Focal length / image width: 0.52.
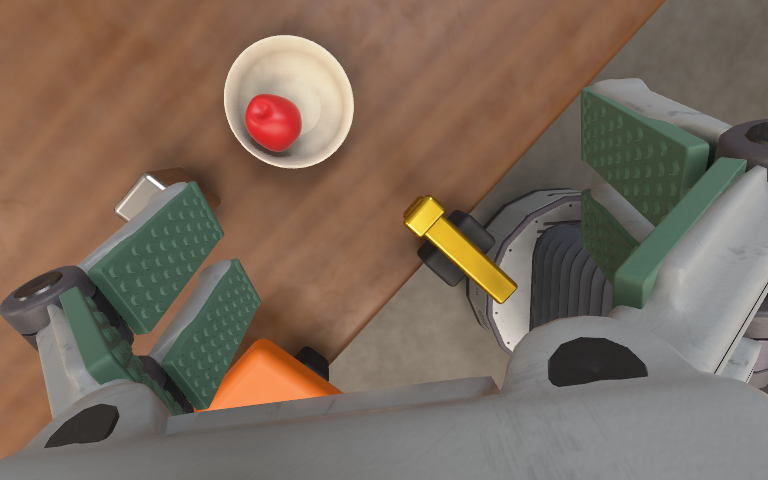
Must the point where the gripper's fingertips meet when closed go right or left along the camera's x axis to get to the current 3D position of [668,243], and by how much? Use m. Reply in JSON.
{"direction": "right", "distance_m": 0.032}

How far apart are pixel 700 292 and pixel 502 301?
0.505 meters

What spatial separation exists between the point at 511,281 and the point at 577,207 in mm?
787

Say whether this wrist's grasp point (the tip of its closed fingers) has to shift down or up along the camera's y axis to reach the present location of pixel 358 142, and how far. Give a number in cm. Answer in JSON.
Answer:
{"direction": "up", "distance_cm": 12.3}

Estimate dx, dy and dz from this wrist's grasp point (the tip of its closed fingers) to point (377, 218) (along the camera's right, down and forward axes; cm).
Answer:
(-1.2, -2.2, 45.0)

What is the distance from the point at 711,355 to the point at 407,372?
155.7 cm

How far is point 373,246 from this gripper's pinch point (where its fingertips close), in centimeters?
45.9

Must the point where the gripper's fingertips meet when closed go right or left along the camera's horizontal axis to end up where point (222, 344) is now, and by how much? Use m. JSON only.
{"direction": "left", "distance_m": 0.052}

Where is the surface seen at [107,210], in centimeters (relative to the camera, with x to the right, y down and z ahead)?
(-35.7, -3.8, 52.6)

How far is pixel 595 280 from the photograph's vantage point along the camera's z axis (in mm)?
929

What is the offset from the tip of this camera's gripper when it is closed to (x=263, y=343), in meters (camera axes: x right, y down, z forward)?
(-0.154, 0.138, 0.382)

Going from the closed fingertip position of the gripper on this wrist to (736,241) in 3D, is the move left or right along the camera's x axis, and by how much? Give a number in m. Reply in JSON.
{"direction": "right", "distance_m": 0.043}

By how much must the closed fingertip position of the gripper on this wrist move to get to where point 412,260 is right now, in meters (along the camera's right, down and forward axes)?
(0.039, 0.039, 0.472)

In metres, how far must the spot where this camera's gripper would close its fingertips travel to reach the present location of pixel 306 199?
0.446

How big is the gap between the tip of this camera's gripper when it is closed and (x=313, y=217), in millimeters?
449

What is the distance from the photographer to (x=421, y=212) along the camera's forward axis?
47.3 centimetres

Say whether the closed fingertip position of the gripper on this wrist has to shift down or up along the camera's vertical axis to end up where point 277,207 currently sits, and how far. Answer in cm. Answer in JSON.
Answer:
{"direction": "up", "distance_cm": 3.6}

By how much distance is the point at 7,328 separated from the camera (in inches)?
21.29

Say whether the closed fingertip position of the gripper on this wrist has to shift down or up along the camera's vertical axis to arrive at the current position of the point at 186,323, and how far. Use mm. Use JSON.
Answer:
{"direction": "down", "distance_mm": 32}

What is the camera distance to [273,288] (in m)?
0.580
